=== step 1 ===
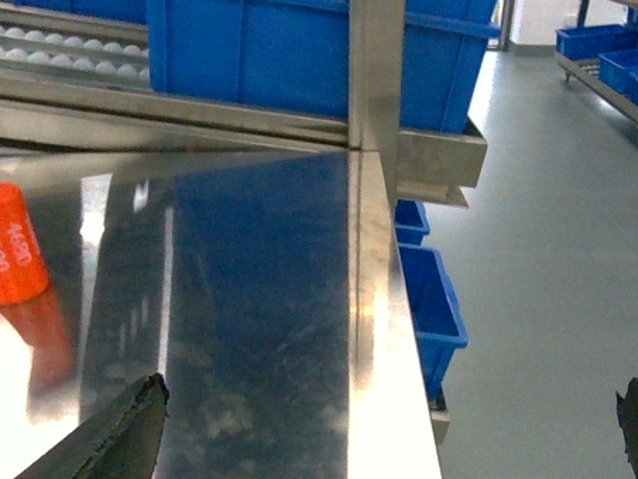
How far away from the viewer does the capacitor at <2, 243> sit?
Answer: about 420 millimeters
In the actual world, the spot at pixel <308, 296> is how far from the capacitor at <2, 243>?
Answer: about 230 millimeters
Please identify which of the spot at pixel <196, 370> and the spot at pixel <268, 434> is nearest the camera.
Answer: the spot at pixel <268, 434>
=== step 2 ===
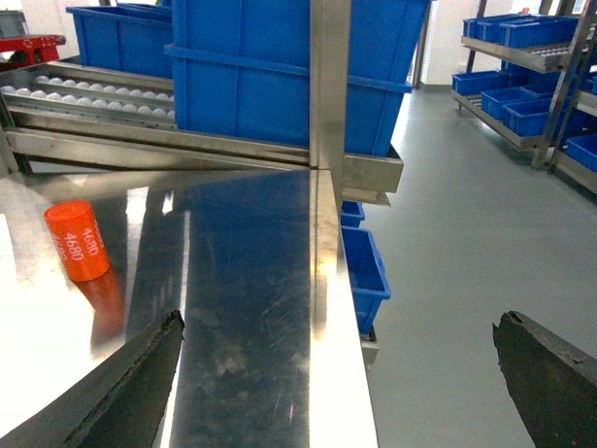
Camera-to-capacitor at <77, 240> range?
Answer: about 425 millimeters
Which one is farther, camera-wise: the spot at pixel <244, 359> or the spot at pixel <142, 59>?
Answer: the spot at pixel <142, 59>
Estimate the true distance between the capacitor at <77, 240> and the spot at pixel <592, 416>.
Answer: about 464 millimeters
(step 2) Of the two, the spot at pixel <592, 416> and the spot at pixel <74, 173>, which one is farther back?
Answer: the spot at pixel <74, 173>
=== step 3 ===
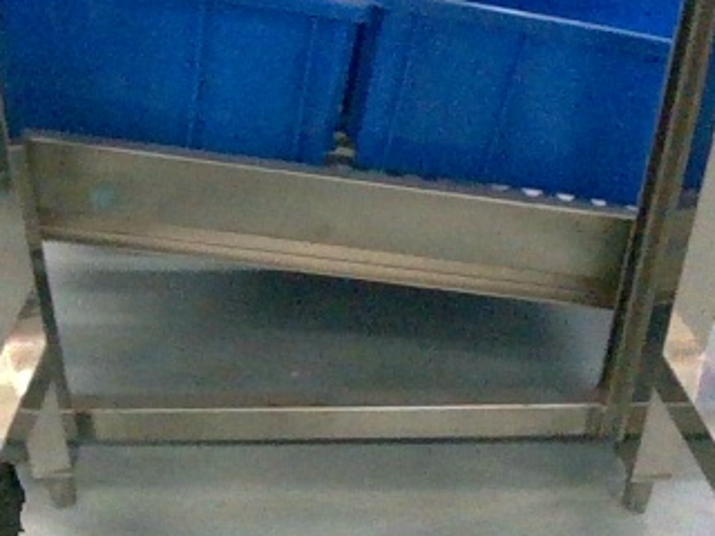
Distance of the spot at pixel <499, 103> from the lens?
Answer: about 866 millimeters
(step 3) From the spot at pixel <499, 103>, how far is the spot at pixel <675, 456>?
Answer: about 376 millimeters
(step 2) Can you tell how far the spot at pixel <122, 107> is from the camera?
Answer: about 970 millimeters
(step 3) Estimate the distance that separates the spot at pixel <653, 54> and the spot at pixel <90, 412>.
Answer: about 643 millimeters
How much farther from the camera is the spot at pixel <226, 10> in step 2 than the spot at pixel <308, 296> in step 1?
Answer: 262 millimeters
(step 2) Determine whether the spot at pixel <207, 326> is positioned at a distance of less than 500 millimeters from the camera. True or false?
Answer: true
